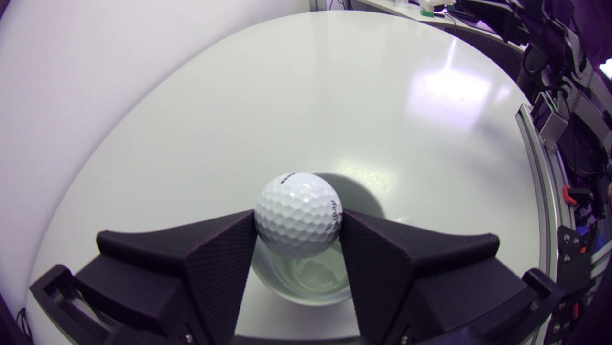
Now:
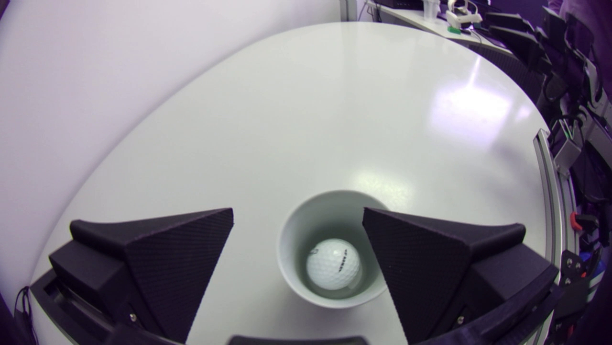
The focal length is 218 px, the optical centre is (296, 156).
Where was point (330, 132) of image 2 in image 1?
[301, 122]
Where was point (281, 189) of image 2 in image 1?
[253, 184]
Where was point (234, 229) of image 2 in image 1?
hidden
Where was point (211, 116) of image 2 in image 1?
[181, 116]
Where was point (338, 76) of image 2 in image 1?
[308, 65]
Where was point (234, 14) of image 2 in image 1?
[202, 12]
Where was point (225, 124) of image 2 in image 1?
[195, 122]
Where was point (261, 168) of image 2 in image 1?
[232, 164]
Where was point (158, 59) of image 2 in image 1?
[128, 63]
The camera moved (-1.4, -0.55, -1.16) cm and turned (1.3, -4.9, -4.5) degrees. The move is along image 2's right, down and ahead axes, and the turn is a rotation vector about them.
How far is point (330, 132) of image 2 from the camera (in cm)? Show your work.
Same point in image 1: (301, 122)
Lens distortion: small
With the camera's turn undone = (301, 122) rotated by (-1.3, 4.9, 4.5) degrees = (322, 128)
Disparity in x = 322 − 330 = -8 px, too small to triangulate
Depth ≈ 33.3 cm
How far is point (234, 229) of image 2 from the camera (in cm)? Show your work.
Same point in image 1: hidden, so can't triangulate
Depth ≈ 24.6 cm
